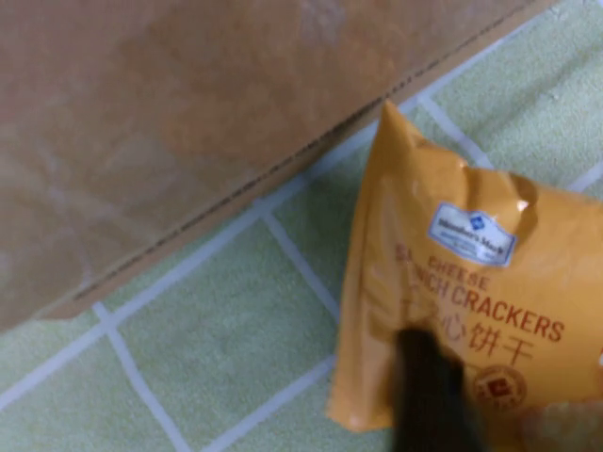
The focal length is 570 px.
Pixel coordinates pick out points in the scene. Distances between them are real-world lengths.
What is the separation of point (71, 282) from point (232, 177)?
47mm

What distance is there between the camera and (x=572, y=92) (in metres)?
0.132

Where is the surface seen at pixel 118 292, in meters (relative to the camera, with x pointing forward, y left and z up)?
(0.137, 0.043, -0.014)

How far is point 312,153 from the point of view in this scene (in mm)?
134

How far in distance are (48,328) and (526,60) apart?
130 millimetres

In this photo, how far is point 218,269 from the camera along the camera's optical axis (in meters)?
0.135

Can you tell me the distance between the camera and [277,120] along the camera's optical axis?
115 mm

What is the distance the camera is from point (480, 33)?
0.133 metres

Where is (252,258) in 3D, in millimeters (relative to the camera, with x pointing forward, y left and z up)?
(134, 11, -6)

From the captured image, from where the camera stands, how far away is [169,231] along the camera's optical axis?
0.450 feet

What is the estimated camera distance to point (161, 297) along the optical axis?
136 millimetres

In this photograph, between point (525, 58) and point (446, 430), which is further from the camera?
point (525, 58)

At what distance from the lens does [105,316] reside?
0.136 m

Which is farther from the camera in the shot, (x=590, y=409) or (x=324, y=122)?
(x=324, y=122)

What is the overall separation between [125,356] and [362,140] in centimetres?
7.6

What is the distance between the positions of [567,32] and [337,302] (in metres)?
0.083

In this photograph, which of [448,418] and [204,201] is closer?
[448,418]
